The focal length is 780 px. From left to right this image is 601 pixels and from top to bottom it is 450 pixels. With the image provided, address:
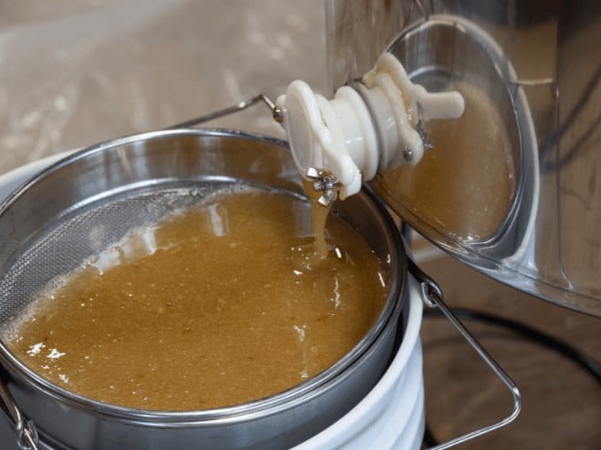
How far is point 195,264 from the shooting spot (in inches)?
29.2

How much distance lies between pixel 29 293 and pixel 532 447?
62cm

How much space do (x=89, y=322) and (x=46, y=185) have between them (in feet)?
0.54

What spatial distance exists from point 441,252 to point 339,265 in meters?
0.54

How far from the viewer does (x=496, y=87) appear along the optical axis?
52cm

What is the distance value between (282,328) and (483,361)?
509 mm

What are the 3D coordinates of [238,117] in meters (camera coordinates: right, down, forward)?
(-0.11, -0.19, 1.42)

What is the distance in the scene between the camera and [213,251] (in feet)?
2.48

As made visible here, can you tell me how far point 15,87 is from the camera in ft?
4.61

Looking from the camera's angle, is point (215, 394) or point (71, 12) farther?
point (71, 12)

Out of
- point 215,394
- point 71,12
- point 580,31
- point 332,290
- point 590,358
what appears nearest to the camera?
point 580,31

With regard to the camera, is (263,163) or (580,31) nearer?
(580,31)

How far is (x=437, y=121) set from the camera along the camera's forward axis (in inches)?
22.4

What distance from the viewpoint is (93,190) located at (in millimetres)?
813

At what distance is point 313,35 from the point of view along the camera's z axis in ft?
5.06

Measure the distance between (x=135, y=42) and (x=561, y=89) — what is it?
115 centimetres

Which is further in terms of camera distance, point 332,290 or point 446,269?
point 446,269

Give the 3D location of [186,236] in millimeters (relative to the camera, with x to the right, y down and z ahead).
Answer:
(-115, 11, 786)

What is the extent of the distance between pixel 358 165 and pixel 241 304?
0.54 ft

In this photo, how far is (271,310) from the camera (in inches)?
26.6

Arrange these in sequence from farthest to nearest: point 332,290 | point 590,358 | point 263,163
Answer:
point 590,358
point 263,163
point 332,290

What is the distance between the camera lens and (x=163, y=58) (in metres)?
1.48

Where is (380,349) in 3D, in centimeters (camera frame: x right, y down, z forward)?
(6, 10, 60)
